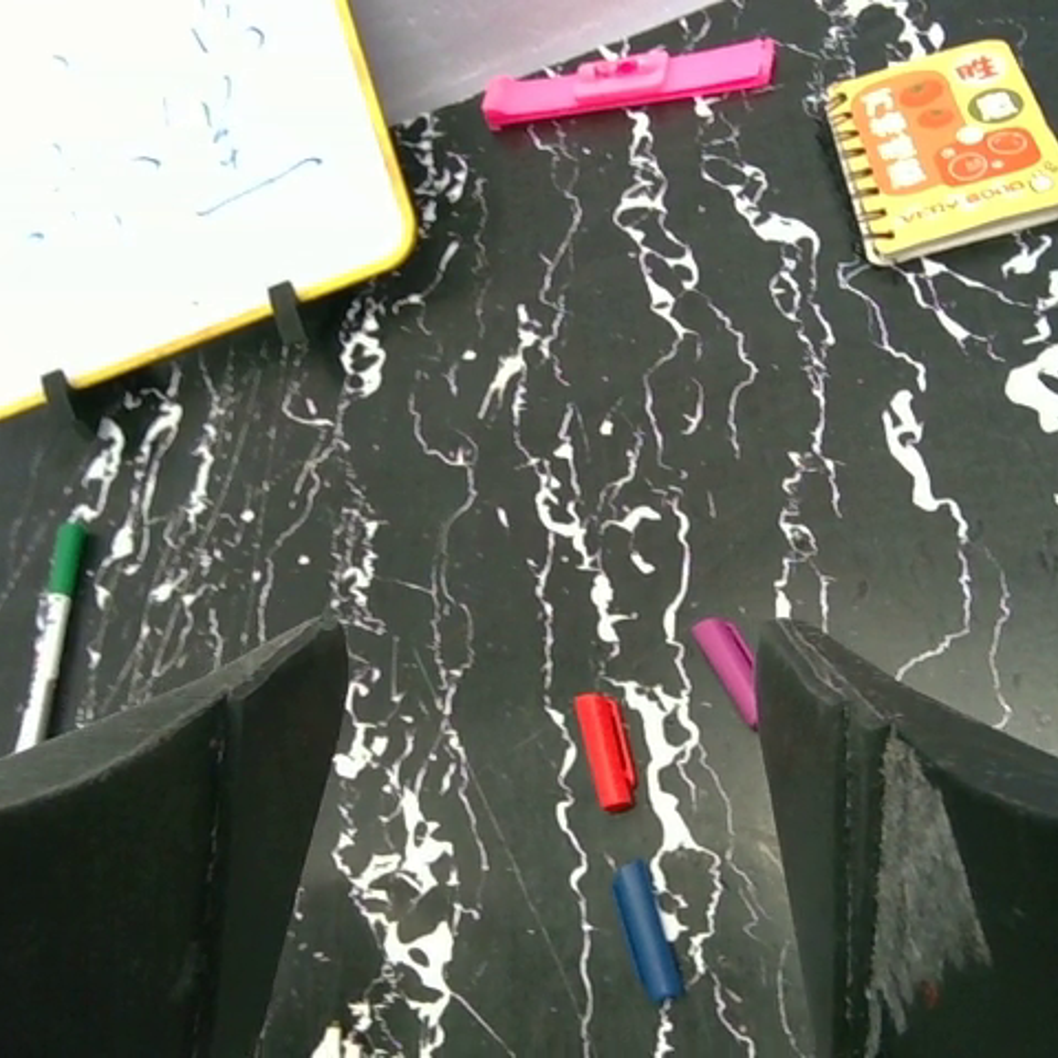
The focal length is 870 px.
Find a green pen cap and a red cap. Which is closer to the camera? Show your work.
Green pen cap: pixel (73, 534), depth ~ 45.6 cm
Red cap: pixel (602, 726), depth ~ 31.3 cm
Depths: 31.3 < 45.6
Closer to the camera: red cap
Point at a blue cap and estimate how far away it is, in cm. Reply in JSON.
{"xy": [651, 948], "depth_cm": 27.6}
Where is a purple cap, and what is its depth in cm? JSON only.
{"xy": [730, 655], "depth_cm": 30.7}
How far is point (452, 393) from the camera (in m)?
0.42
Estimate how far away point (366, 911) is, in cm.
32.3
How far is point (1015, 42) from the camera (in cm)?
39.0
